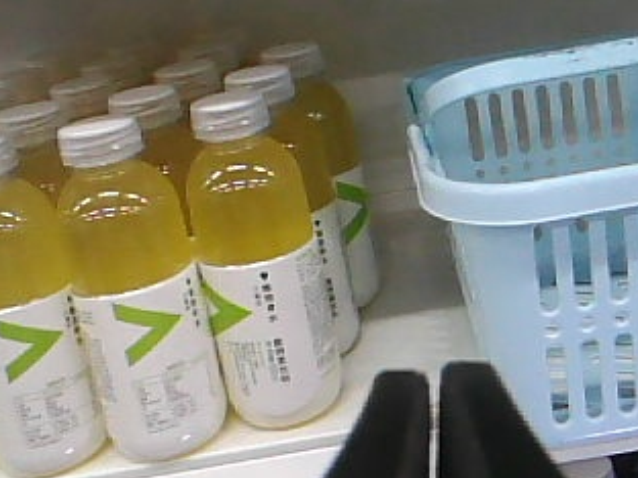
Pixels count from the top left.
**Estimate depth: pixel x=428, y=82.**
approx. 653 millimetres

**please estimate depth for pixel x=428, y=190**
approx. 455 millimetres

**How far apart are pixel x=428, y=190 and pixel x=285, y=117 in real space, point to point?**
approx. 158 millimetres

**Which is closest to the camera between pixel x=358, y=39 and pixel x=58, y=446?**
pixel x=58, y=446

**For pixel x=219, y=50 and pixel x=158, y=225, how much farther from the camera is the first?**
approx. 154 millimetres

